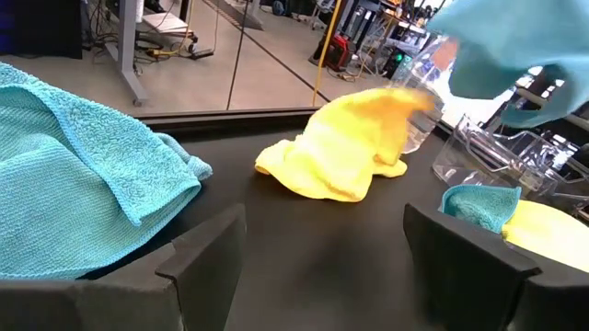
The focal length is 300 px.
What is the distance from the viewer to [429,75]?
492mm

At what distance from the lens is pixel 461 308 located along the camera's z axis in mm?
74

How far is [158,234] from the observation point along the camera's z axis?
0.23m

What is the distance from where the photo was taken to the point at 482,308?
0.07m

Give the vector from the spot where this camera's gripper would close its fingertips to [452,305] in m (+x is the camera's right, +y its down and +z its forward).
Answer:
(0.031, 0.017, -0.031)

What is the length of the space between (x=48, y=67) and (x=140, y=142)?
6.696ft

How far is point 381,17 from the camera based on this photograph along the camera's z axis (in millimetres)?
3591

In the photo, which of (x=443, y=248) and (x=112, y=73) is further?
(x=112, y=73)

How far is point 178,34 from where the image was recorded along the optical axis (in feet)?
8.11

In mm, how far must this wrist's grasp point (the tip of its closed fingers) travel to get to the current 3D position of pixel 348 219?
236

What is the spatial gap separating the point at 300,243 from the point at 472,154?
1.111ft

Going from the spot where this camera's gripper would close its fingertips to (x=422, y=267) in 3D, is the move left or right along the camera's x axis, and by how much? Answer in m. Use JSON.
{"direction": "right", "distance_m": 0.029}

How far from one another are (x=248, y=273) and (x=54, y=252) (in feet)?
0.41

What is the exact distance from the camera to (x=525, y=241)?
0.28 metres

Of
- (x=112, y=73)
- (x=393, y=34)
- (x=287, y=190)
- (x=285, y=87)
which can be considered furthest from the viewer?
(x=393, y=34)

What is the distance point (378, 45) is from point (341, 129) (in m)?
3.81

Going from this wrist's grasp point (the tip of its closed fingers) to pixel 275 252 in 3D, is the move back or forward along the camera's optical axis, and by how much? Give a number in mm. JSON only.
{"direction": "forward", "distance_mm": 152}

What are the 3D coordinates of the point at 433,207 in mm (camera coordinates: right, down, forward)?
(200, 57, 435)

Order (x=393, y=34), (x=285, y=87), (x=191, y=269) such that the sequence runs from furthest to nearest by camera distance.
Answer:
(x=393, y=34), (x=285, y=87), (x=191, y=269)

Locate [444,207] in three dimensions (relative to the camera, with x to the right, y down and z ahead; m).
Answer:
(0.180, 0.047, 0.361)

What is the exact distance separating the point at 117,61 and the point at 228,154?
206.2 cm

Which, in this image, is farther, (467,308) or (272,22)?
(272,22)

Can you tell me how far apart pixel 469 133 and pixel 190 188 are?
426mm

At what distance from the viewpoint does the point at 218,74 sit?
2.50m

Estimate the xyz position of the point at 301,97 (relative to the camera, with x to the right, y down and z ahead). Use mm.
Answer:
(41, -679, 2826)

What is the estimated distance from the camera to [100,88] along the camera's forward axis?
1734 mm
